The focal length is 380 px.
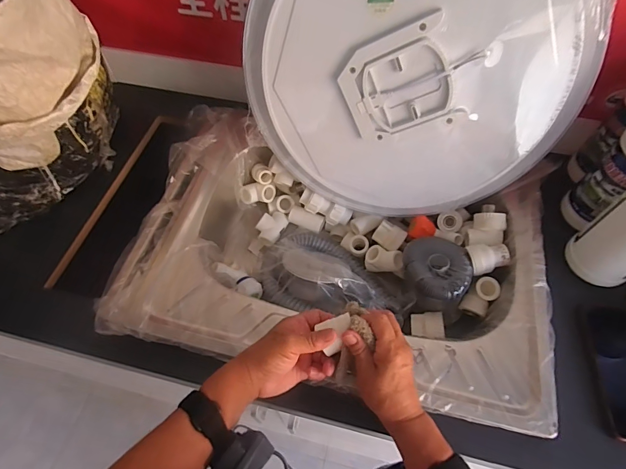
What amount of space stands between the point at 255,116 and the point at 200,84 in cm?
25.6

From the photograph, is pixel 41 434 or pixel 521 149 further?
pixel 41 434

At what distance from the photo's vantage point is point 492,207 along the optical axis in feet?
1.963

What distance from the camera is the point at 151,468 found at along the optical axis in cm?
31.3

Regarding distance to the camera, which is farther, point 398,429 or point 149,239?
point 149,239

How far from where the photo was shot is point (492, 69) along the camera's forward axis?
0.478 metres

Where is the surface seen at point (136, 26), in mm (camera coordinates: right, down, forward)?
(-318, -375, 676)

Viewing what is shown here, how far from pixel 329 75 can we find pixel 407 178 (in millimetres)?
205

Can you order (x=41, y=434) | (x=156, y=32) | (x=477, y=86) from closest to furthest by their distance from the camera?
1. (x=477, y=86)
2. (x=156, y=32)
3. (x=41, y=434)

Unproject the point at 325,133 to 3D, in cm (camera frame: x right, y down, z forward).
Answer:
(1.9, -15.0, 56.2)

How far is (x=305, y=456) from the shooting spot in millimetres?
1171

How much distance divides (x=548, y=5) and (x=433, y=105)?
0.507 ft

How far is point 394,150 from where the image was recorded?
0.583 m

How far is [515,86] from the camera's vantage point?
1.581 ft

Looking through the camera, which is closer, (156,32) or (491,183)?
(491,183)

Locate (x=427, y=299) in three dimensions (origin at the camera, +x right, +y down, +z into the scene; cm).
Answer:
(17.7, 10.1, 58.5)

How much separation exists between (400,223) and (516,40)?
1.152 feet

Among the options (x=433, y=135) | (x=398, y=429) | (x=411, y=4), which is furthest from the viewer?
(x=433, y=135)

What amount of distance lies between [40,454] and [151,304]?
1.098 metres

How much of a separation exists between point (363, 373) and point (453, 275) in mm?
228

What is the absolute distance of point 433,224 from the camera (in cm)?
64.5

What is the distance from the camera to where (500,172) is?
55.1 cm

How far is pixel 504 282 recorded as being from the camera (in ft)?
1.845
